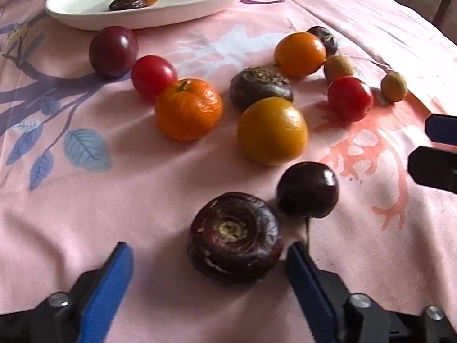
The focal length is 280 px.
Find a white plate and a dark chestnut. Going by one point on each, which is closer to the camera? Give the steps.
White plate: pixel (79, 4), depth ≈ 27.7 cm
Dark chestnut: pixel (234, 234), depth ≈ 11.1 cm
Comparison: 11.1 < 27.7
Closer: dark chestnut
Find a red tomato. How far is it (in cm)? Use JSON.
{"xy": [349, 96], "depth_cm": 15.6}
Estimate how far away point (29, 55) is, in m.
0.230
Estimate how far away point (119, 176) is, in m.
0.149
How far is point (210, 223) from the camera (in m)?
0.114
